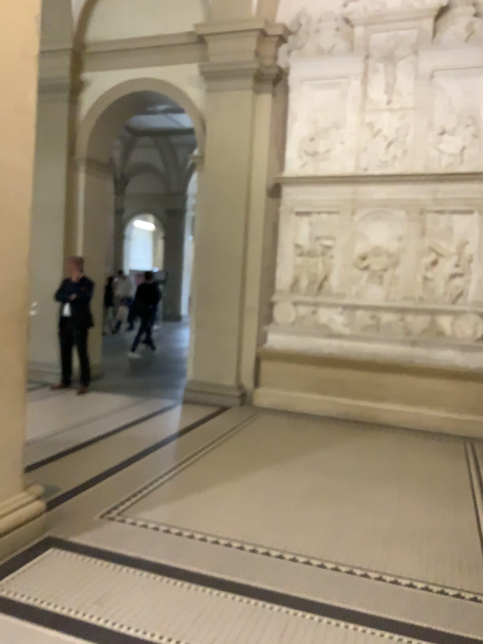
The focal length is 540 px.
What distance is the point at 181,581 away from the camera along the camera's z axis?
2.80 metres

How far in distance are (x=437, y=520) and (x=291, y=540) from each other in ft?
3.66

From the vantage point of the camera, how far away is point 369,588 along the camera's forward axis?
2.82m

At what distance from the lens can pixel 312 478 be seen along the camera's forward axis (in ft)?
14.3

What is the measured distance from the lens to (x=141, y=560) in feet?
9.66

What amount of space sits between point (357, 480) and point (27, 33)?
12.5ft

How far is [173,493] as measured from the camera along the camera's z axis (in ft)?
12.9

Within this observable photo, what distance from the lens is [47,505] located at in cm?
347

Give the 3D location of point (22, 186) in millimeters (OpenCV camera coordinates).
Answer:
(-1196, -729, 2959)

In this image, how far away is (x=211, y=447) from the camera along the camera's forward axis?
4.98m

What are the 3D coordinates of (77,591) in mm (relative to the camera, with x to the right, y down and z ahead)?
(-803, 1323, 2656)

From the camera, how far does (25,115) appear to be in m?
2.93

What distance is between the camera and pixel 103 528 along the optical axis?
3322 mm

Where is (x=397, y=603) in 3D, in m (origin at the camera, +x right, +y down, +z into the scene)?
(0.77, 1.41, 2.70)

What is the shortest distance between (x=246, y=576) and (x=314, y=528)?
0.74 meters

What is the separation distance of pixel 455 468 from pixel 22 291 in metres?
3.88
